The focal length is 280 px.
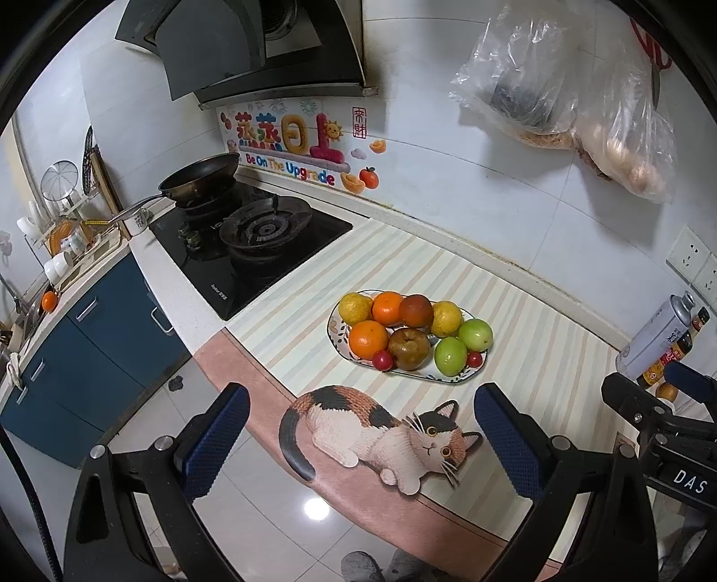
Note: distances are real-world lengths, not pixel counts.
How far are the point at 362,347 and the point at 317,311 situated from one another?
0.485 ft

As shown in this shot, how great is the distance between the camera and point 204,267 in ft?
2.033

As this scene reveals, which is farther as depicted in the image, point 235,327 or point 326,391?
point 235,327

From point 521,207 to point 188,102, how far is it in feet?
4.006

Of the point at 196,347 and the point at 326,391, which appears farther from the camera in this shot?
the point at 196,347

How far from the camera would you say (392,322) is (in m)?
0.463

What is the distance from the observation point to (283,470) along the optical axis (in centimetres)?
97.4

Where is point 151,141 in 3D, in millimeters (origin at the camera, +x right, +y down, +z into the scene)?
(-825, -643, 700)

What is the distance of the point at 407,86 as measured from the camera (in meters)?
0.424

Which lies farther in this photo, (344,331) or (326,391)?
(344,331)

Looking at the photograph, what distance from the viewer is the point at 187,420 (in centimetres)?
108.8

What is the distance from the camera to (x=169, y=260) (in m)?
0.654

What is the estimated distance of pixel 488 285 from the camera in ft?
1.848

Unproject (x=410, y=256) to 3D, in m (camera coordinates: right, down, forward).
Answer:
(0.116, -0.111, 0.624)

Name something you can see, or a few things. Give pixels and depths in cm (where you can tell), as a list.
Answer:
- dark red fruit [416, 310]: 41.8 cm
- gas stove [251, 241]
- brown pear [409, 348]: 39.1 cm
- pan [196, 181]: 66.4 cm
- oval patterned plate [336, 344]: 44.6 cm
- cat-shaped mat [381, 432]: 37.5 cm

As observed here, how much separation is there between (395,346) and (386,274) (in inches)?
8.94

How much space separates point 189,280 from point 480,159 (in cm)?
71.4

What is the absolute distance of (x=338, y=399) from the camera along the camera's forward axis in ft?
1.347
